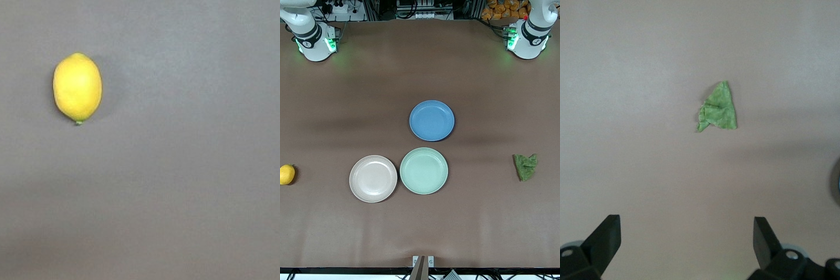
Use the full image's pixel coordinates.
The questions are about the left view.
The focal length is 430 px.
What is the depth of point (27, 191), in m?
0.627
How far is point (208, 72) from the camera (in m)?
0.598
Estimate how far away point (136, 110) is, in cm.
60.8
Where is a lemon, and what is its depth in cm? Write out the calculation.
Pixel: (77, 88)
Opposite edges: (77, 53), (77, 123)
Size in the image = 123 - 53 = 70 px
Actual size ≈ 9.1 cm
Depth = focal length × actual size / size in the image = 430 × 9.1 / 70 = 55.9 cm
